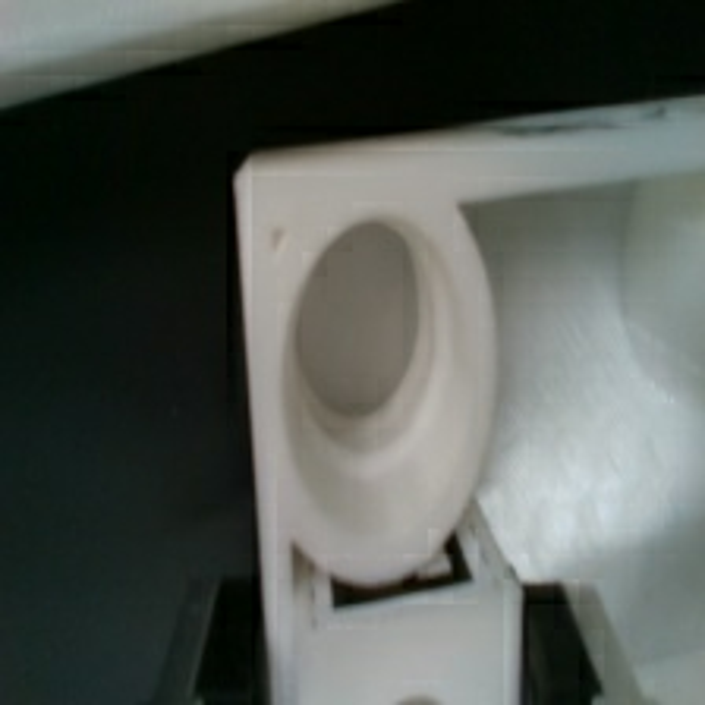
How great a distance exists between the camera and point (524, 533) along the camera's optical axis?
92 millimetres

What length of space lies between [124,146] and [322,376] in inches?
1.56

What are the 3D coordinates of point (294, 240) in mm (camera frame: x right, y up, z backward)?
(-8, 7, -61)

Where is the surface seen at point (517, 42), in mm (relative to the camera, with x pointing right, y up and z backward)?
(30, 32, -93)

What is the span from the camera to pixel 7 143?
3.15 inches

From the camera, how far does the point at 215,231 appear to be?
8.8 centimetres

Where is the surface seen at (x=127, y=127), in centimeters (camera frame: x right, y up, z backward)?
(-3.8, 2.1, -8.3)

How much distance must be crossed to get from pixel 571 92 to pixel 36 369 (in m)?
0.10

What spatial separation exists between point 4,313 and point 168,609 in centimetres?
4.1

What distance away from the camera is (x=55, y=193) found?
0.08 metres

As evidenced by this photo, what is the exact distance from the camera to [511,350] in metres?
0.09

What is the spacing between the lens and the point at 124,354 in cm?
8.7

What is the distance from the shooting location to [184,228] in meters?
0.09

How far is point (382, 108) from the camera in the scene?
90 mm

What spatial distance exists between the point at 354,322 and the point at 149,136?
1.53 inches

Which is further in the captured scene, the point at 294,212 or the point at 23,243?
the point at 23,243

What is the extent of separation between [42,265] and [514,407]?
3.22 inches

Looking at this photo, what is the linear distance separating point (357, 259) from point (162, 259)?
3.5 centimetres

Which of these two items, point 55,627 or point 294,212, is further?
point 55,627

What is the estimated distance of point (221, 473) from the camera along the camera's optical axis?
0.307 feet
